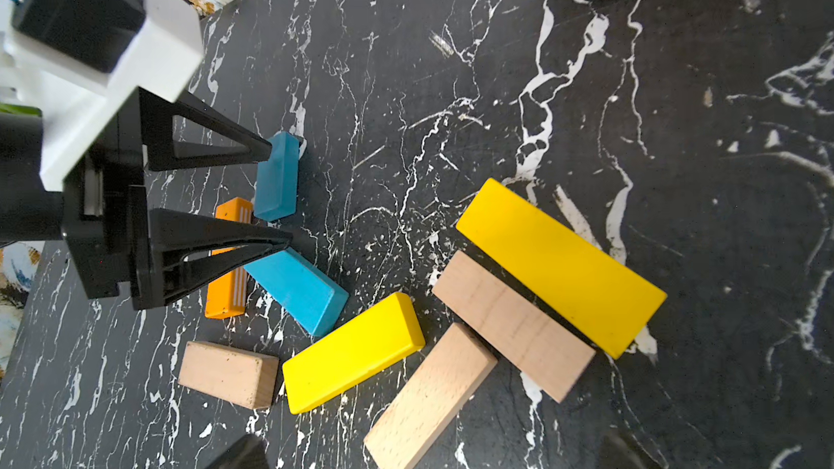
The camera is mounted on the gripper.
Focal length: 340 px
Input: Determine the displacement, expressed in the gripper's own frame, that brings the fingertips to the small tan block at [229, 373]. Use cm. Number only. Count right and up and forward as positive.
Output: (-14.2, -8.6, 11.2)
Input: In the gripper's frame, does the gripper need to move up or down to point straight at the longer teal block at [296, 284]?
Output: down
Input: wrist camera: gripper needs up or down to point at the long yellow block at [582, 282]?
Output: up
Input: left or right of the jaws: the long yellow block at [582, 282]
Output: right
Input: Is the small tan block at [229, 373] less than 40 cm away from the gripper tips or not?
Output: yes
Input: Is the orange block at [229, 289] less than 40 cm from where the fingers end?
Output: yes
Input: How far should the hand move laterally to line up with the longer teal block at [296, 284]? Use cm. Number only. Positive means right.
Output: -9.1
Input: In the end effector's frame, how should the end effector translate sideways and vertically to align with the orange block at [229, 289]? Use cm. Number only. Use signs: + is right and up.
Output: (-15.4, -4.8)
